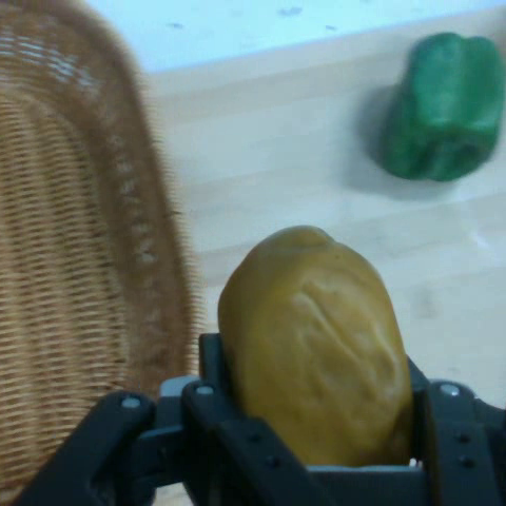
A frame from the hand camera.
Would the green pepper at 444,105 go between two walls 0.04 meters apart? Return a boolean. false
